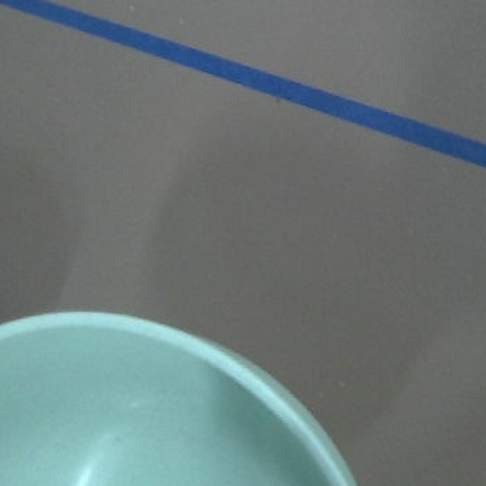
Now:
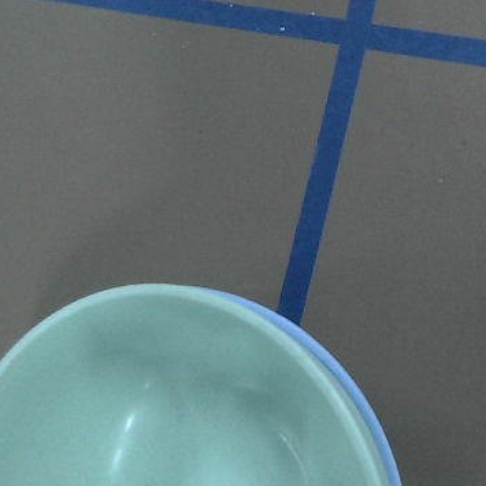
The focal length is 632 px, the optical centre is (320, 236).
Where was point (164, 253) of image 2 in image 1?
out of view
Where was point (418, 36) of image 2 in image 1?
out of view
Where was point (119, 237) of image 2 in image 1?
out of view
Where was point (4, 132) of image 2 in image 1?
out of view
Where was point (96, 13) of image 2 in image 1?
out of view
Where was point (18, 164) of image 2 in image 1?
out of view
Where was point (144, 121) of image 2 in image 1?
out of view
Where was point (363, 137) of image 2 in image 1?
out of view
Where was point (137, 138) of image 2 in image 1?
out of view
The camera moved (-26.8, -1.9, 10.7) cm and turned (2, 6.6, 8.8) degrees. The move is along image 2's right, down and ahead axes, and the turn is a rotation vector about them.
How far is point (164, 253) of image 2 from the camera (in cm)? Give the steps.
Same point in image 1: out of view, so can't triangulate
Depth by eye: about 24.6 cm
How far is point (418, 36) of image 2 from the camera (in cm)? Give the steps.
Same point in image 1: out of view, so can't triangulate
Depth by eye: about 23.8 cm
